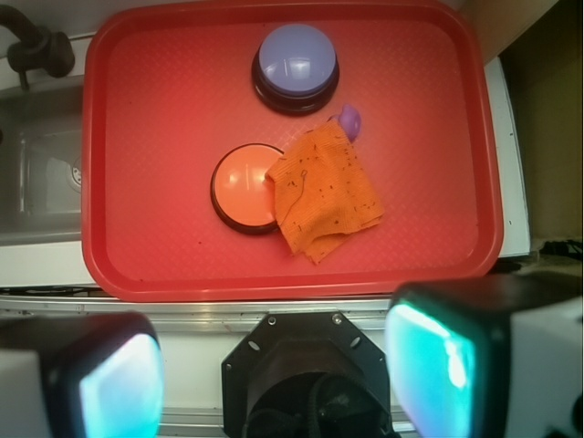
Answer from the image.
Need depth of the orange button at column 245, row 188 from the camera. Measure in inches. Format: JSON

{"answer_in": 10.5}

Let me know the depth of the rag at column 323, row 192. Measure in inches. Format: JSON

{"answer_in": 10.2}

What's the z-distance of the spot at pixel column 31, row 302 from the camera? Measure in inches. Format: JSON

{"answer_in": 11.4}

which of the spot at pixel column 228, row 257 and the spot at pixel column 312, row 210 does the camera see from farther away
Format: JSON

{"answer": "spot at pixel column 228, row 257"}

21 in — is the spot at pixel column 368, row 182 closer than that to the camera? Format: JSON

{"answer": true}

Tell me the distance from the viewpoint to the spot at pixel column 212, row 242. Measure in inches. Format: JSON

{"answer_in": 11.6}

Is the spot at pixel column 467, row 230 nearer than 29 in to the camera or not? Format: JSON

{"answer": true}

Less than 5 in between the lens and the spot at pixel column 139, row 135? Format: JSON

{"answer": false}

